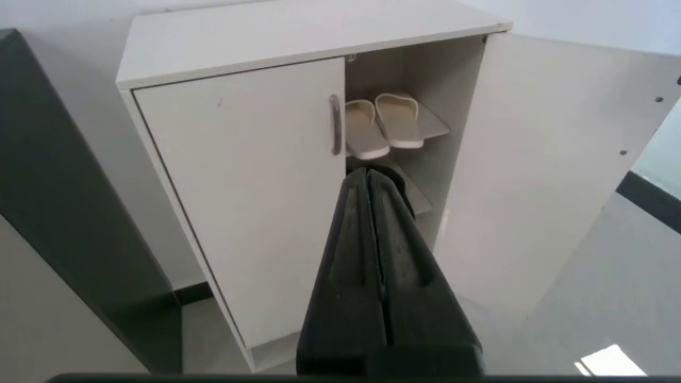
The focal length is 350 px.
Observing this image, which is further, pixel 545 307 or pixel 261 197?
pixel 545 307

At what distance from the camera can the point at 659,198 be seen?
4.627 feet

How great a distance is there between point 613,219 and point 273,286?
133.4 centimetres

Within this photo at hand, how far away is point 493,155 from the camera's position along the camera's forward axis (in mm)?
695

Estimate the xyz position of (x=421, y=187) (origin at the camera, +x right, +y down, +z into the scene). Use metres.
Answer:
(0.209, -0.019, 0.885)

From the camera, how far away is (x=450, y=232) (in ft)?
2.78

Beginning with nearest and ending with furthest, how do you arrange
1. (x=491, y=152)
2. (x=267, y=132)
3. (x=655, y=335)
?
1. (x=267, y=132)
2. (x=491, y=152)
3. (x=655, y=335)

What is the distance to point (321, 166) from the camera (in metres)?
0.58

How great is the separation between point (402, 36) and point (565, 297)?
3.414 ft

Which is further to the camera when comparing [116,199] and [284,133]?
[116,199]

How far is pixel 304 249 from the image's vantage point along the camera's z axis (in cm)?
69.9

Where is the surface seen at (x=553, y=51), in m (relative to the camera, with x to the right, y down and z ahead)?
(0.353, -0.236, 0.570)

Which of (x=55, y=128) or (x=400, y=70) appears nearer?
(x=55, y=128)

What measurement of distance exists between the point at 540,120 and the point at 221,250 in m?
0.62

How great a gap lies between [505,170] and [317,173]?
0.39 m

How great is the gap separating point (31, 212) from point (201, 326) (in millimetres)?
643

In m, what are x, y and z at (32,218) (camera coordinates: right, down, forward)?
(-0.428, 0.033, 0.483)

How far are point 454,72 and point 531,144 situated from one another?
0.20 metres

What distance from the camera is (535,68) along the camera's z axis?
1.931ft

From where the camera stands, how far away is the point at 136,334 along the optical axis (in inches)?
28.23

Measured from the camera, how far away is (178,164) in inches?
19.59

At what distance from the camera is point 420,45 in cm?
75.7

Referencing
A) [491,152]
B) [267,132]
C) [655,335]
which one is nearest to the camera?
[267,132]
